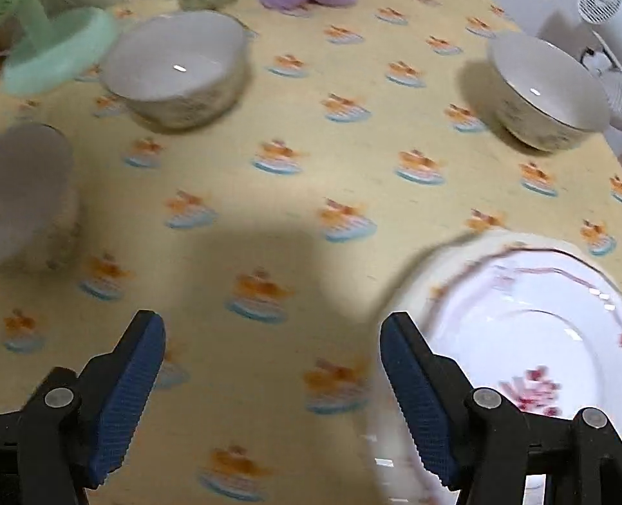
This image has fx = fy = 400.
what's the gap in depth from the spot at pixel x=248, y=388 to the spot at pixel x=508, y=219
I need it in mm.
55 millimetres
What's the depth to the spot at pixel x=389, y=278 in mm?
264 millimetres
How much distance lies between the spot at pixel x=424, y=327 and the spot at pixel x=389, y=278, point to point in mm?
63 millimetres
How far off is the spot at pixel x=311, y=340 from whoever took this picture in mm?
245 millimetres
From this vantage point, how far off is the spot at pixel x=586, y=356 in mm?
210 millimetres
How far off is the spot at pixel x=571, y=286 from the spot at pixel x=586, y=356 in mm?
50 millimetres
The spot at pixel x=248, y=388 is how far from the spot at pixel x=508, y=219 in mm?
227 millimetres
